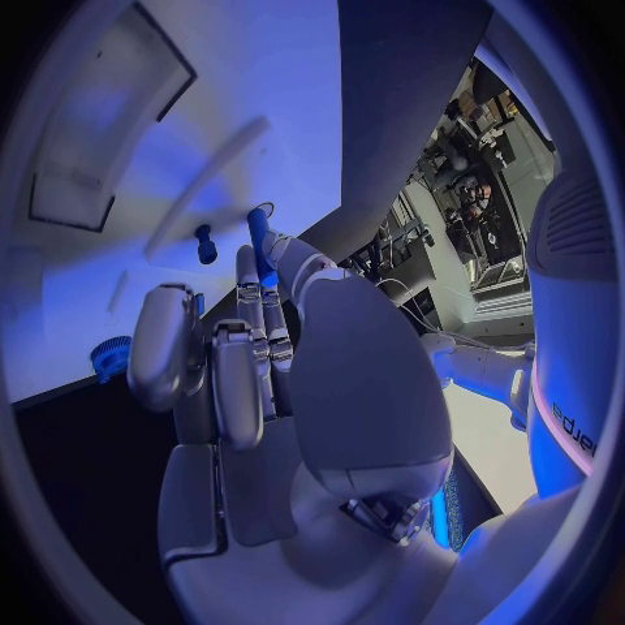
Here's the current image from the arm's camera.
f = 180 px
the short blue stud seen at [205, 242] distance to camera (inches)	4
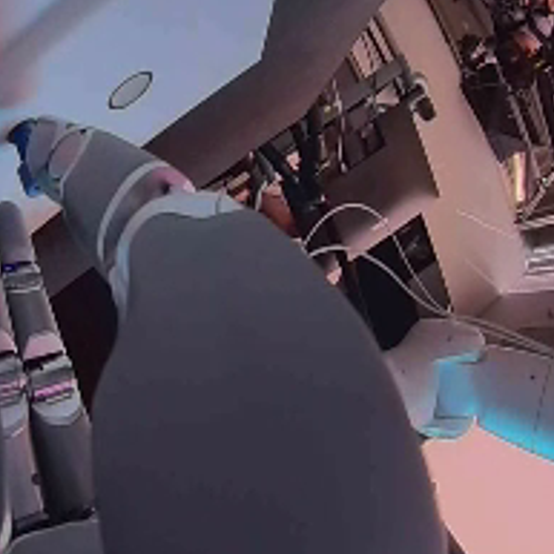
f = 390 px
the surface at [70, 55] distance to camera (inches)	4
